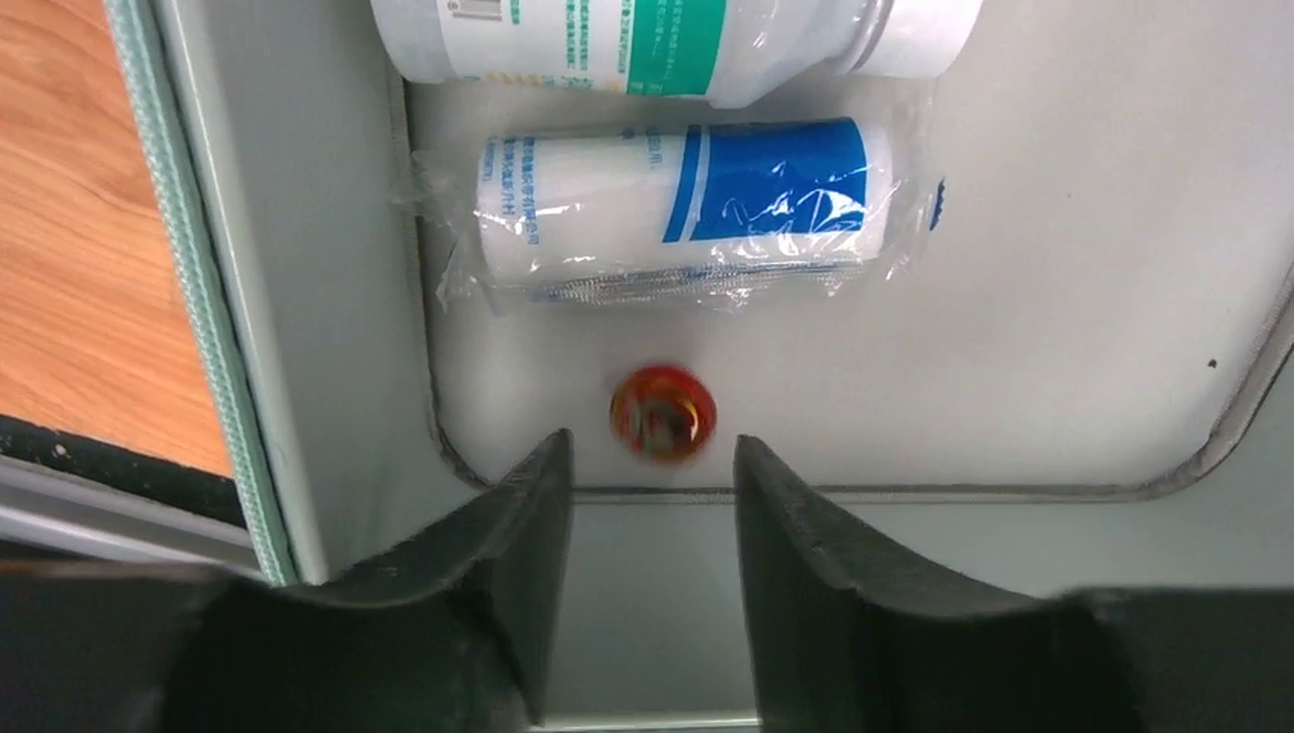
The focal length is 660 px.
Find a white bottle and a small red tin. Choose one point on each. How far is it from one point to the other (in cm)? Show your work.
White bottle: pixel (711, 49), depth ≈ 10.6 cm
Small red tin: pixel (663, 403), depth ≈ 17.6 cm
Difference across the image ≈ 6.1 cm
Depth difference = 17.6 - 10.6 = 7.0 cm
Distance = √(difference across the image² + depth difference²) = √(6.1² + 7.0²) = 9.3 cm
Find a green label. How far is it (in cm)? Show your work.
Pixel: (658, 80)
Edge pixels: (632, 43), (717, 50)
Span in pixels = √((717 - 632)² + (50 - 43)²) = 85 px
True span ≈ 1.4 cm
Depth = focal length · true span / span in pixels = 660 · 1.4 / 85 = 10.9 cm
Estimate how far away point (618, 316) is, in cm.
16.8
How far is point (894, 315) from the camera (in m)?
0.174
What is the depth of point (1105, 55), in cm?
14.8
